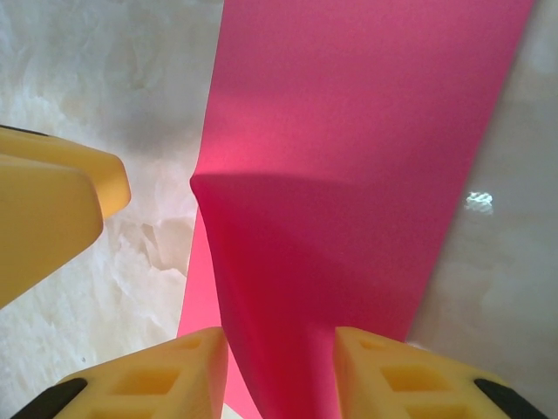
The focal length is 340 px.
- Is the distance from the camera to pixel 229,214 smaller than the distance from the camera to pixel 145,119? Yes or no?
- yes
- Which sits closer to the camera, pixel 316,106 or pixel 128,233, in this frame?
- pixel 316,106
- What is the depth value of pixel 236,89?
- 12.5 cm
